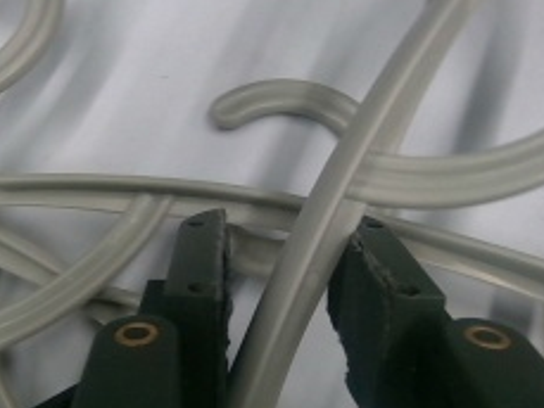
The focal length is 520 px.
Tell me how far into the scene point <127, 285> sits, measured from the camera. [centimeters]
The depth is 13.5 cm.

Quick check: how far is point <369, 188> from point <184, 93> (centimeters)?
Approximately 9.4 cm.

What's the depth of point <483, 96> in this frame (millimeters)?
Roughly 169 mm from the viewpoint.

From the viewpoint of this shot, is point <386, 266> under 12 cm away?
Yes

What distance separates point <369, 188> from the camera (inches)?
It's about 3.8 in away.

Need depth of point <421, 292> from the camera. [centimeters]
Somewhere near 7.7 cm.

